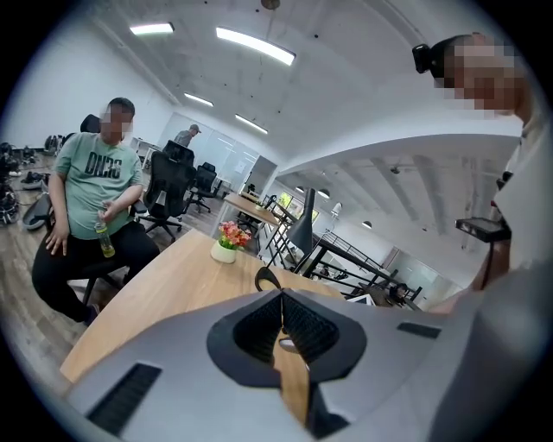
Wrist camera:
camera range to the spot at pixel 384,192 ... 3.842 m.
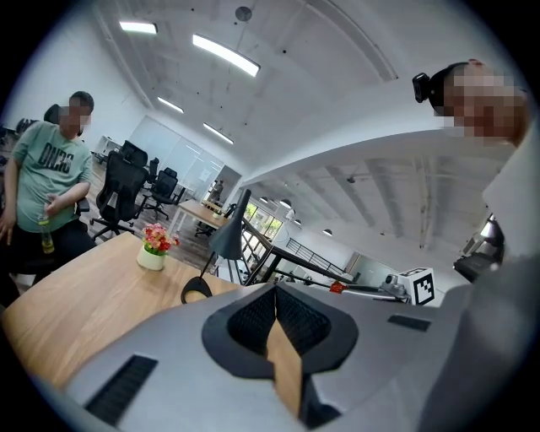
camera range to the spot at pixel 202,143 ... 4.227 m.
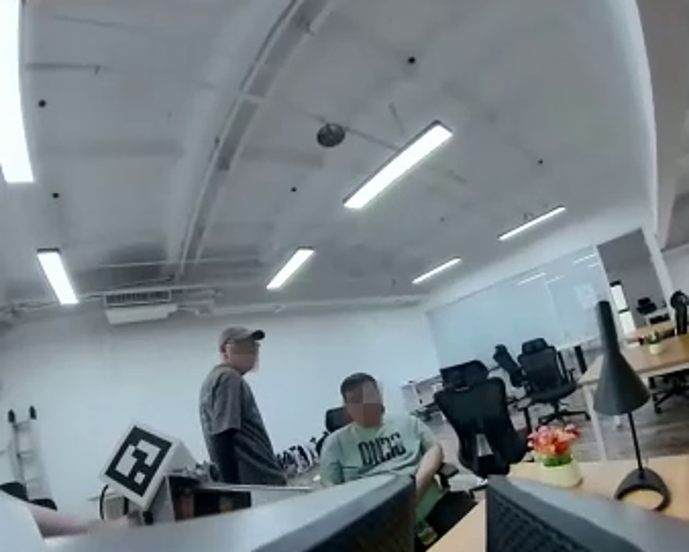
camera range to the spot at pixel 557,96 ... 2.710 m.
